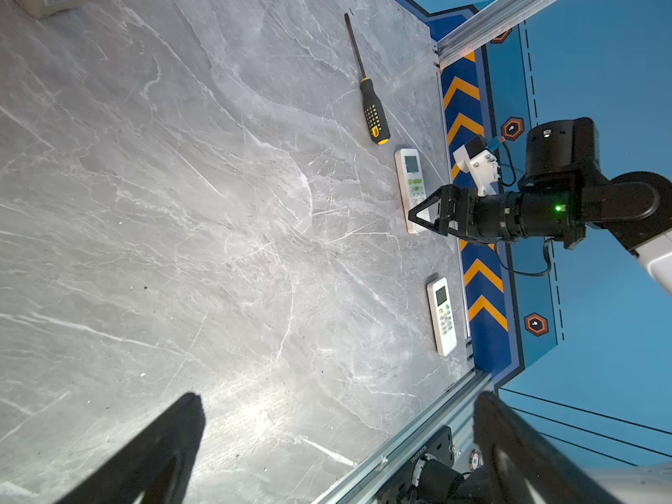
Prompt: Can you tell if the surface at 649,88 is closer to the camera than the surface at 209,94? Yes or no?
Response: no

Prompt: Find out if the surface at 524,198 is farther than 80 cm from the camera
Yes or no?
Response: no

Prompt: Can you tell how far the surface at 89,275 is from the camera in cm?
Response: 22.8

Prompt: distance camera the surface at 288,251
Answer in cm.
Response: 34.5

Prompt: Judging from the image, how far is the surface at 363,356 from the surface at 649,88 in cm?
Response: 60.9

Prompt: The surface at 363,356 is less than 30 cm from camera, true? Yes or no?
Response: no

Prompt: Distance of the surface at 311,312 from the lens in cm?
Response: 36.2

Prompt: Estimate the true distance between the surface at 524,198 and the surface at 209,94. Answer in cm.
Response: 38.9

